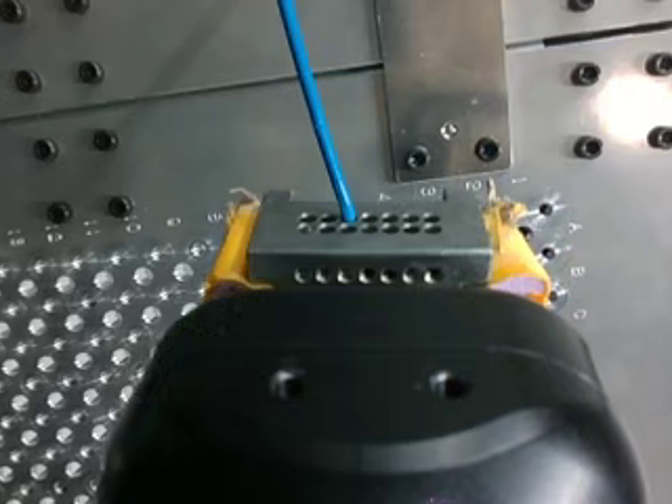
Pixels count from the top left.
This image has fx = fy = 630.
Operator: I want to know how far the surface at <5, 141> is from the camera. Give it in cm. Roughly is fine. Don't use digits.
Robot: Thirty centimetres
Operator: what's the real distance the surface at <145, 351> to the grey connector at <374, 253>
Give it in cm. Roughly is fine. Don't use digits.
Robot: Twenty-three centimetres
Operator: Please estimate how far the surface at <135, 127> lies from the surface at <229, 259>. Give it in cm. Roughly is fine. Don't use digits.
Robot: Nineteen centimetres
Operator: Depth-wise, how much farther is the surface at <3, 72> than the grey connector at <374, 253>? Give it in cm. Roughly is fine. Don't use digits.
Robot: Eighteen centimetres
